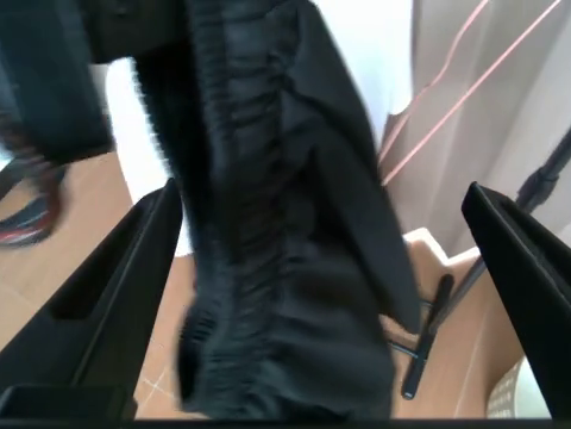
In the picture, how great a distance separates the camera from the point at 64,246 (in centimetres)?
143.4

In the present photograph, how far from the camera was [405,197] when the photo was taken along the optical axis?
1.145 meters

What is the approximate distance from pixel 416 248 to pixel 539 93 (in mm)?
705

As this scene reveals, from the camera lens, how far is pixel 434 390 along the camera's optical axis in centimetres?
104.1

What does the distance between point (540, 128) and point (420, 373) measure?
70.2 cm

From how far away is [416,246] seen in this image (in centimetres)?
131.5

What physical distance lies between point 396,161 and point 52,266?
1238 millimetres

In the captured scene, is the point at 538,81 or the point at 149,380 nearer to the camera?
the point at 538,81

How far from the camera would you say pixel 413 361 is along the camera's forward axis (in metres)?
1.085

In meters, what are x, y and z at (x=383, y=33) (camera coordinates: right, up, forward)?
(0.158, 0.291, 0.619)

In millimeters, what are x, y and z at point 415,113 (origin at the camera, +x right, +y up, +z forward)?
(287, 223, 847)

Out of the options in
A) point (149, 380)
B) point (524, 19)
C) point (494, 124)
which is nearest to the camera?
point (524, 19)

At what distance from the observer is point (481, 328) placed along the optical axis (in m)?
1.110

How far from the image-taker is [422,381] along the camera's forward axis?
1.057 metres

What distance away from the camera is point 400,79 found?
2.315 ft

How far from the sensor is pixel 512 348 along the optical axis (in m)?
1.072

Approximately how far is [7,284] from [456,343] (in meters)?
1.519

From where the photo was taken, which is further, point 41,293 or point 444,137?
point 41,293

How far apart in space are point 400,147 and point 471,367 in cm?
64.5

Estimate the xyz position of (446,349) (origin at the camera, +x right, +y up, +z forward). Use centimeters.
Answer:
(46.0, -38.6, 109.2)

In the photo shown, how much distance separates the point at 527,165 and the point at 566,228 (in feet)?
0.765

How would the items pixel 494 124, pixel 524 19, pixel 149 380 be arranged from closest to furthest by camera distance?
1. pixel 524 19
2. pixel 494 124
3. pixel 149 380
